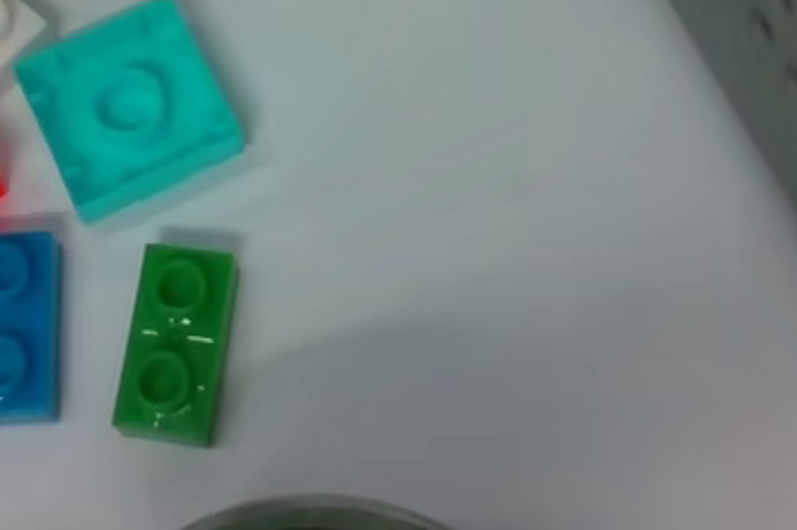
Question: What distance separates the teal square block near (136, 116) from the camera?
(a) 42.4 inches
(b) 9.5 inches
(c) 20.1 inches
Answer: (b) 9.5 inches

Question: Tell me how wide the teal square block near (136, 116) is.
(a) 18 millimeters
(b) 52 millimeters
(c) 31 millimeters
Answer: (c) 31 millimeters

